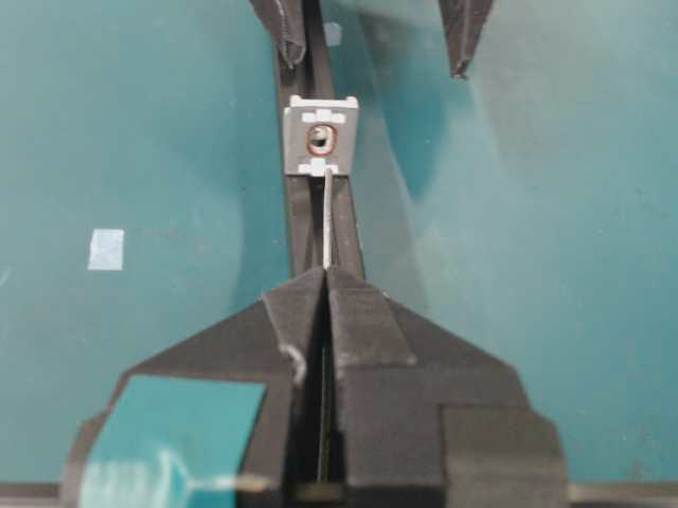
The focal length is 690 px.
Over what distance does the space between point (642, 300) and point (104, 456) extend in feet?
0.716

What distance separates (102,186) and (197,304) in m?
0.065

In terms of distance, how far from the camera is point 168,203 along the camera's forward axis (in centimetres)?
25.1

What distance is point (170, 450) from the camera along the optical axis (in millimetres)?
78

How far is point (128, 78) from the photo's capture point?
29.4 cm

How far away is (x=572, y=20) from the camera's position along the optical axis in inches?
14.42

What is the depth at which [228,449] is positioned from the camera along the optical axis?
78 mm

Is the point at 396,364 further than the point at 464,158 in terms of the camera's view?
No

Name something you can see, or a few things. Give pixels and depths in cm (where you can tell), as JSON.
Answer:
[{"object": "black rail", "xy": [341, 238], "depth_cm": 20.0}, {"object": "wire", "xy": [326, 217]}, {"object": "metal fitting", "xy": [323, 137], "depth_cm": 20.3}]

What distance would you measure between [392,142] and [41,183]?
137 mm

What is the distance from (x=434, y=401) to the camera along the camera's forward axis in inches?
3.25

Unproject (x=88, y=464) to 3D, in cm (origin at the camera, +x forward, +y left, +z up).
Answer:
(7.7, 2.8, -2.3)

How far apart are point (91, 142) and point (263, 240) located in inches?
3.23

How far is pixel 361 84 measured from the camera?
311mm

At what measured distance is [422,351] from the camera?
0.099 meters

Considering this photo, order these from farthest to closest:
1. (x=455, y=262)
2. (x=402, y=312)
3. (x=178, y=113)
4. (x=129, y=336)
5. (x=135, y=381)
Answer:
(x=178, y=113)
(x=455, y=262)
(x=129, y=336)
(x=402, y=312)
(x=135, y=381)

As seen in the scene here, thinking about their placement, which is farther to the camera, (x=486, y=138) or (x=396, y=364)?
(x=486, y=138)

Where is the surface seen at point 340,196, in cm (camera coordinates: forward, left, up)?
(21.1, -0.2, 2.1)
